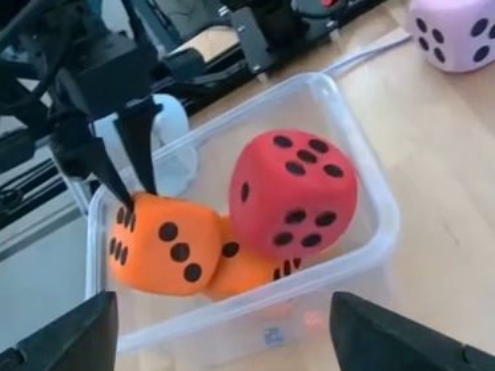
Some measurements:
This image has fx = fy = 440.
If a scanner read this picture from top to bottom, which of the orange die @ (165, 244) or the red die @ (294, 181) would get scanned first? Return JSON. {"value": "the red die"}
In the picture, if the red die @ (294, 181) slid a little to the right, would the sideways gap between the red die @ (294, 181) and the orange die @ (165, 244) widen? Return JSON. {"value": "yes"}
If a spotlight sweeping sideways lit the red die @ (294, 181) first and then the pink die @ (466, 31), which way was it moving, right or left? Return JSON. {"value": "right"}
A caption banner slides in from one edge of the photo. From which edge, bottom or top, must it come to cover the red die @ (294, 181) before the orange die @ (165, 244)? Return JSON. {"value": "top"}
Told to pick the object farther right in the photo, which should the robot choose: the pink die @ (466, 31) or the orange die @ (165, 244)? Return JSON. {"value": "the pink die"}
